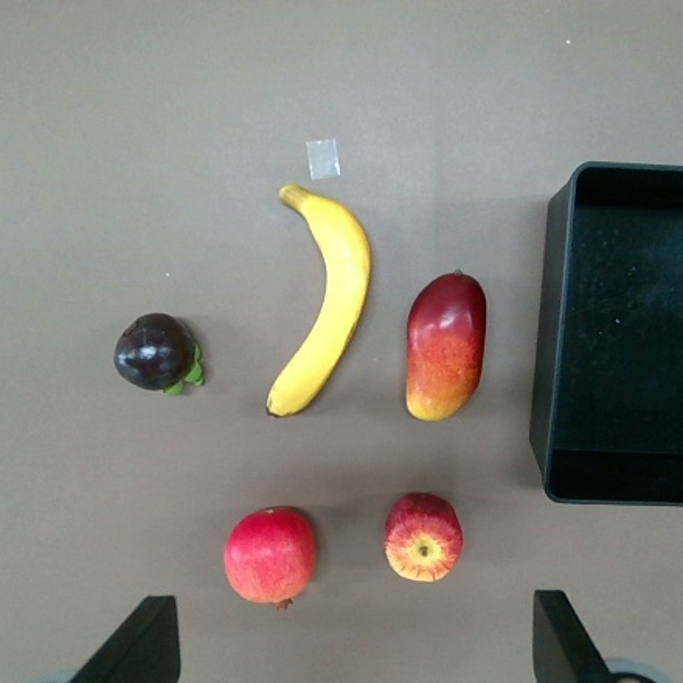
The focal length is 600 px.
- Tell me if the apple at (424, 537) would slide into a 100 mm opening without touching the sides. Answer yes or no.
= yes
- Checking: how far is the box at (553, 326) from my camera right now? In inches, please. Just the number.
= 17.3
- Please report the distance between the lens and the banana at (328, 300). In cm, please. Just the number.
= 48.4
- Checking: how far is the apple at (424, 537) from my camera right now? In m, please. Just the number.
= 0.486
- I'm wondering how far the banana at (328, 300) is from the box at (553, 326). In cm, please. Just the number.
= 17.7
